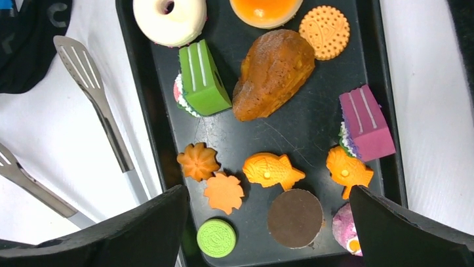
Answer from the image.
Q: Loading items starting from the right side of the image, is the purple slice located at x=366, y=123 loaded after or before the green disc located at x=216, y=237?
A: before
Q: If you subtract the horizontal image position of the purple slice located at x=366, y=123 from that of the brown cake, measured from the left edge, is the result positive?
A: no
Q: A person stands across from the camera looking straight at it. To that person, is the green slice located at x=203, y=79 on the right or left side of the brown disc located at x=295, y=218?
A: right
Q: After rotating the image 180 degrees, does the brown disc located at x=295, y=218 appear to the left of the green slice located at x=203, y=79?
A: yes
